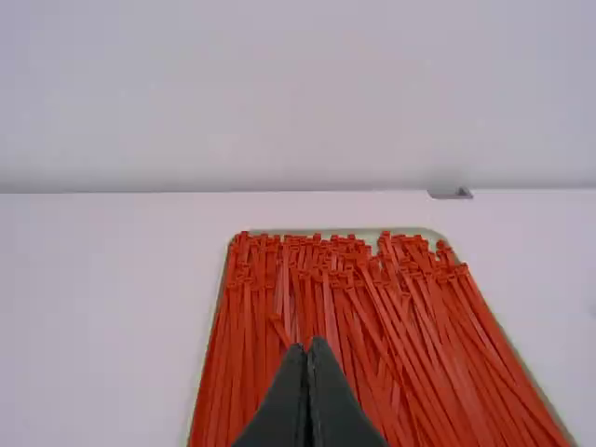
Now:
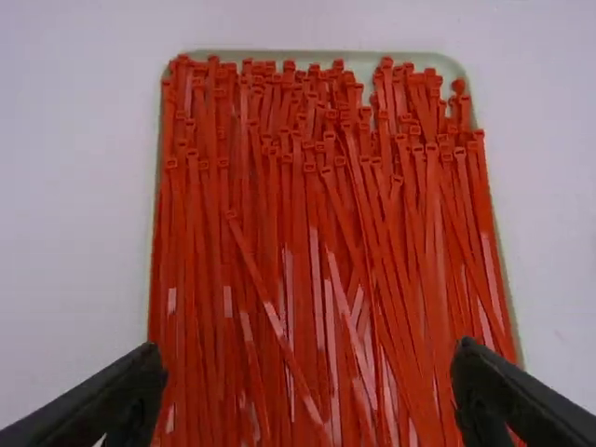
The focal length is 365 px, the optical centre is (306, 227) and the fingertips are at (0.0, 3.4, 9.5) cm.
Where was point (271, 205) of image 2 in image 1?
[307, 310]
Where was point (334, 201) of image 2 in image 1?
[358, 308]
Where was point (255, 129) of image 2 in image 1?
[294, 267]
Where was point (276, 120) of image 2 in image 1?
[308, 264]
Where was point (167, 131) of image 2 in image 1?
[230, 268]
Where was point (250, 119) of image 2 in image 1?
[290, 261]
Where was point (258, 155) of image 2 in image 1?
[296, 282]
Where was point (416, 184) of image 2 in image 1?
[422, 298]
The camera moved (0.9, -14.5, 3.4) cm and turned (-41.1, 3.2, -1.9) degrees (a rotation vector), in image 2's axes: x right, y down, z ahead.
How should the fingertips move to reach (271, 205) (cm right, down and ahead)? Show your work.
Match in image 1: (307, 310)
Lens distortion: small
Without the rotation = (307, 310) rotated by (41.1, -3.2, 1.9) degrees = (286, 30)
Disparity in y = 30 - 205 = -175 px
Pixels from centre = 30 - 227 = -197 px
Depth = (focal length * move down - pixels from centre * move ahead) / disparity = (365 * (-14.5) - (-197) * 3.4) / (-175) = (-5292.5 - (-669.8)) / (-175) = -4622.7 / (-175) = 26.4 cm
Right of the camera = (x - centre x) * depth / focal length = (271 - 306) * 26.4 / 365 = -2.5 cm
Down from the camera = (y - centre y) * depth / focal length = (205 - 227) * 26.4 / 365 = -1.6 cm
Offset = (right, down, depth) - fingertips = (-2.5, -1.6, 26.4) - (0.0, 3.4, 9.5) = (-2.5, -5.0, 16.9) cm
Between the fingers? no
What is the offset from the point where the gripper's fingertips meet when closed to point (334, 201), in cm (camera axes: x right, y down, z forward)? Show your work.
Match in image 1: (358, 308)
Lens distortion: small
Without the rotation = (358, 308) rotated by (41.1, -3.2, 1.9) degrees = (343, 30)
Disparity in y = 30 - 201 = -171 px
Pixels from centre = 30 - 227 = -197 px
Depth = (focal length * move down - pixels from centre * move ahead) / disparity = (365 * (-14.5) - (-197) * 3.4) / (-171) = (-5292.5 - (-669.8)) / (-171) = -4622.7 / (-171) = 27.0 cm
Right of the camera = (x - centre x) * depth / focal length = (334 - 306) * 27.0 / 365 = 2.1 cm
Down from the camera = (y - centre y) * depth / focal length = (201 - 227) * 27.0 / 365 = -1.9 cm
Offset = (right, down, depth) - fingertips = (2.1, -1.9, 27.0) - (0.0, 3.4, 9.5) = (2.1, -5.3, 17.5) cm
Between the fingers? no
